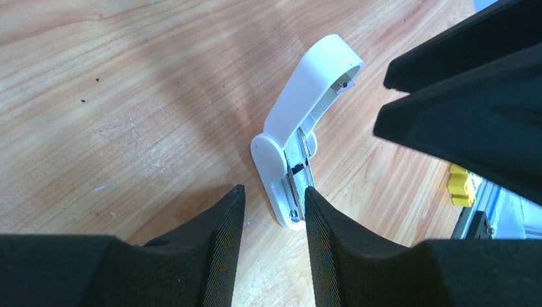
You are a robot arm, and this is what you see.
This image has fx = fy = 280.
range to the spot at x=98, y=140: 113 mm.
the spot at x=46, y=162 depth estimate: 102 mm.
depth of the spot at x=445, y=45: 103 mm.
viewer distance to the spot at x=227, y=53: 148 mm.
